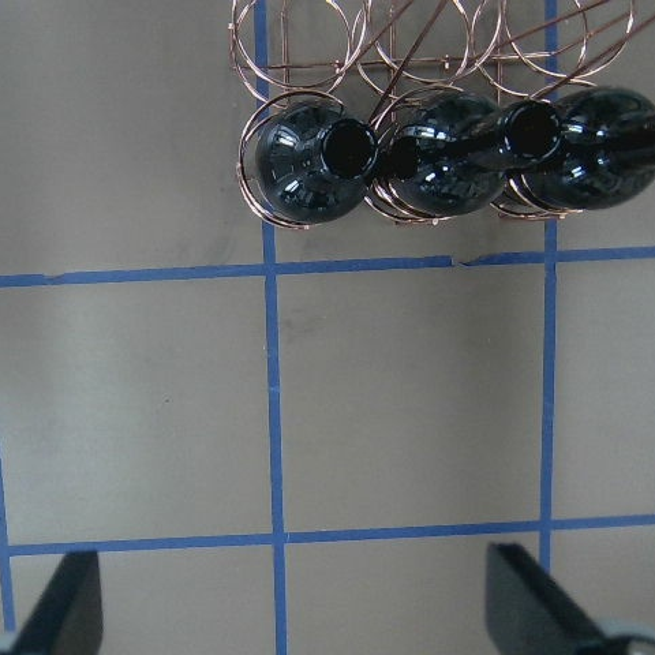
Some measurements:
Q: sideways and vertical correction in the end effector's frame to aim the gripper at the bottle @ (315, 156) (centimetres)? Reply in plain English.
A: Shift 2.1 centimetres to the right and 12.0 centimetres up.
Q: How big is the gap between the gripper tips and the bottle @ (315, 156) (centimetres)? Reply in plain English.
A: The gap is 18.3 centimetres.
